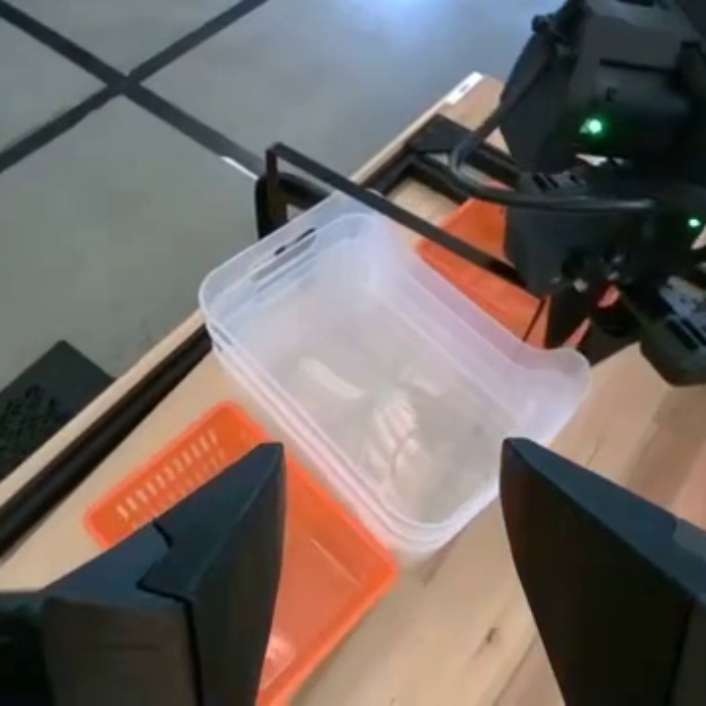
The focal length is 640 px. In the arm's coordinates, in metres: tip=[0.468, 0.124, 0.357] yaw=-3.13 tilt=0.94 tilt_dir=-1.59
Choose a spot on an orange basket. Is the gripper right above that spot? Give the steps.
Orange basket: at (328, 567)
Spot straight below the gripper: (328, 701)
Error right in the image ≈ -0.001 m
Error up in the image ≈ 0.074 m
Image right, in the arm's axes = (cos(yaw), sin(yaw)) = (cos(-3.13), sin(-3.13)) = (-1.000, -0.012)
Image up, in the arm's axes = (-sin(yaw), cos(yaw)) = (0.012, -1.000)
Move = error right × image right + error up × image up = -0.001 × (-1.000, -0.012) + 0.074 × (0.012, -1.000) = (0.002, -0.074) m
Goal = tip + move = (0.468, 0.124) + (0.002, -0.074) = (0.470, 0.050) m
Length of the move = √(0.002² + (-0.074)²) = 0.074 m
Lined up (within 0.02 m)? 0.074 ≥ 0.02, so no
